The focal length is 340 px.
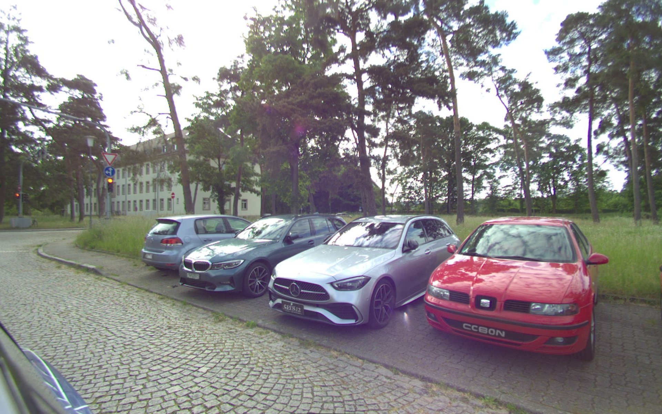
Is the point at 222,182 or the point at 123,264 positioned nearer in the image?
the point at 123,264

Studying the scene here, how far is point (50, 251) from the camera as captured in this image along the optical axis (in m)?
13.1

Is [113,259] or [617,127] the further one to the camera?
[617,127]

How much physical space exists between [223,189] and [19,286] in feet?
105

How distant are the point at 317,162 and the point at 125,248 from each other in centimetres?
1647

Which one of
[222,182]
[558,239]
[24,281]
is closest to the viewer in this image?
[558,239]

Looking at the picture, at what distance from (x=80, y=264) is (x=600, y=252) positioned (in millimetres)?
11650

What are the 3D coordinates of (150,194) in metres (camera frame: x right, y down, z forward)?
(-33.92, -2.12, 66.57)

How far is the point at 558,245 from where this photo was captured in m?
5.70

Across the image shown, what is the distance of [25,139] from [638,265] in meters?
45.8

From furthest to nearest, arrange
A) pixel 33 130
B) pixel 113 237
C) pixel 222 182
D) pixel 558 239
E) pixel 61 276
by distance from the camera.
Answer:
pixel 33 130, pixel 222 182, pixel 113 237, pixel 61 276, pixel 558 239

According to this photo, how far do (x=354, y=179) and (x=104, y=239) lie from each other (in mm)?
9681

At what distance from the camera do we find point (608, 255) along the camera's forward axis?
4.02m

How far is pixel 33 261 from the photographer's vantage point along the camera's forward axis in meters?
11.1

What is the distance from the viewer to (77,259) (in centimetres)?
1016

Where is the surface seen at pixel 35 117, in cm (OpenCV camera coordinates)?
(-3006, -892, 3560)

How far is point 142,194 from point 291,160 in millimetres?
66838

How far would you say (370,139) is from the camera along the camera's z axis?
12981mm

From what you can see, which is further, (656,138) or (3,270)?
(656,138)

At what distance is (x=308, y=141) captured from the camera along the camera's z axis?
28476 mm

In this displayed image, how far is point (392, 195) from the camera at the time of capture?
56249 mm

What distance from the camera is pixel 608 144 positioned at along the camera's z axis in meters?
43.1

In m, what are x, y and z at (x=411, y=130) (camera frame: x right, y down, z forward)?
(3.55, -3.03, 14.27)
